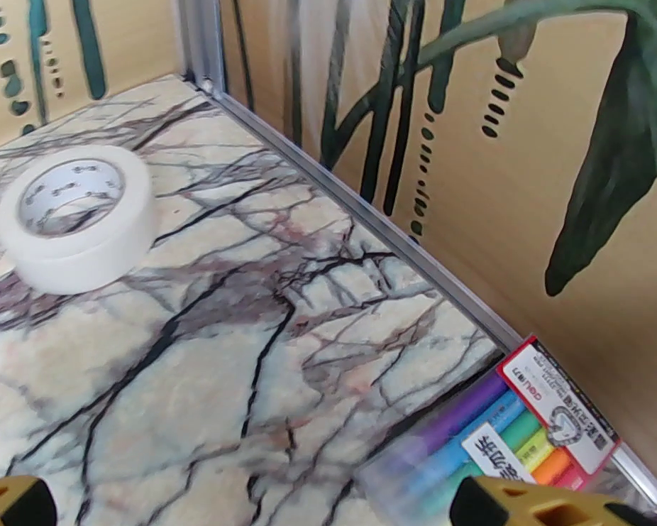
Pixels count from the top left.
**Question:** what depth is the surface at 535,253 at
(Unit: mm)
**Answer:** The camera is 294 millimetres from the surface at 535,253.

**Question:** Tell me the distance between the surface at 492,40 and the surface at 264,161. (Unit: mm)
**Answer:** Estimated: 206 millimetres.

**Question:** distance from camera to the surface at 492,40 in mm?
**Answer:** That's 245 millimetres.

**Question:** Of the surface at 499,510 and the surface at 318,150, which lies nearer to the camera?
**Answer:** The surface at 499,510 is closer to the camera.

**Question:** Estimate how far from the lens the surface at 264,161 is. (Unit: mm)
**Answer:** Somewhere near 375 millimetres.

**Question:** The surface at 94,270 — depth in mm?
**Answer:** Somewhere near 271 millimetres.

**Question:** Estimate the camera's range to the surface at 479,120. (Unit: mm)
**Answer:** Maybe 284 millimetres.

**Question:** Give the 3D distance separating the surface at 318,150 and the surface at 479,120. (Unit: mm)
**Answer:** roughly 191 millimetres

